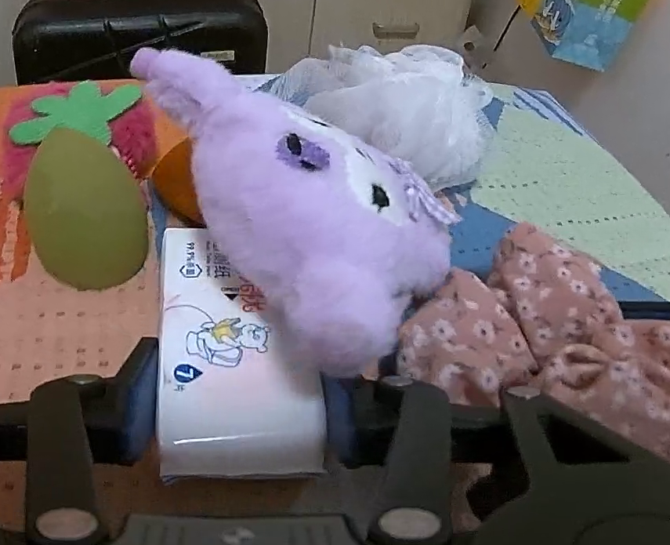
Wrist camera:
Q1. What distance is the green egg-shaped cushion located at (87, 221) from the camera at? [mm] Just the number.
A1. 166

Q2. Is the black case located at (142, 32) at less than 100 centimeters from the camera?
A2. Yep

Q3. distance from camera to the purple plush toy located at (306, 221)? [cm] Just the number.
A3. 12.6

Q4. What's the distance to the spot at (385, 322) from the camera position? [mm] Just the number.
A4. 121

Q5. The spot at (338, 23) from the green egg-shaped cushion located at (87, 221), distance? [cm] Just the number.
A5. 97.1

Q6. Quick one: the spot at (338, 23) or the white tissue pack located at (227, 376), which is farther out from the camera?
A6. spot at (338, 23)

